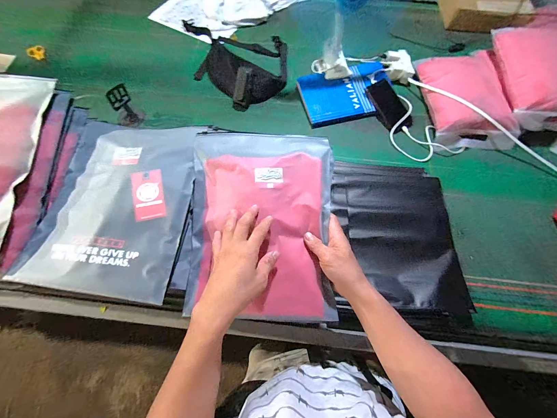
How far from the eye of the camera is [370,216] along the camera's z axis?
636 millimetres

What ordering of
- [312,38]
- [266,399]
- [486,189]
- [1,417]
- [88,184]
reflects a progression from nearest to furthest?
[266,399] → [88,184] → [486,189] → [312,38] → [1,417]

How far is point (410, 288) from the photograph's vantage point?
1.793 ft

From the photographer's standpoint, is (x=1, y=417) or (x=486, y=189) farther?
(x=1, y=417)

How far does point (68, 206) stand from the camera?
1.389 feet

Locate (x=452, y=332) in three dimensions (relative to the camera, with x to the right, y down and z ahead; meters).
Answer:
(0.378, 0.267, 0.529)

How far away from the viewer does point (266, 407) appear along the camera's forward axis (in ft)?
1.10

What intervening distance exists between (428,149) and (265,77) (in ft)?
1.72

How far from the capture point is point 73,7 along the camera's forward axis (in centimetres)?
91.4

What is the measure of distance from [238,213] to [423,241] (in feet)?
1.54

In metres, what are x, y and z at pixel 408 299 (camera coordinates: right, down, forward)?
(0.287, 0.199, 0.539)

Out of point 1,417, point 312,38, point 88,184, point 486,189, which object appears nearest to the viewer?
point 88,184

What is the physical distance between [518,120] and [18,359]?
2.42 m

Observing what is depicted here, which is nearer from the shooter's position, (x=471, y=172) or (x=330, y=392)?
(x=330, y=392)

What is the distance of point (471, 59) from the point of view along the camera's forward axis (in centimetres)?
75.6

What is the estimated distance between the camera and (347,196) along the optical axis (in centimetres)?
64.4

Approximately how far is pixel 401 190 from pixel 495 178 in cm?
29.5

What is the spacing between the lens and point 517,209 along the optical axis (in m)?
0.66

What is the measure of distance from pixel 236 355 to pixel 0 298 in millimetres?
810

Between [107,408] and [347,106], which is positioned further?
[107,408]

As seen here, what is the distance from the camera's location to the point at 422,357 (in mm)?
341

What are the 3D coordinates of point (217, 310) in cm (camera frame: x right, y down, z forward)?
(-7.8, 12.9, 31.1)

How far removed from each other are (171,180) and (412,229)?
568mm
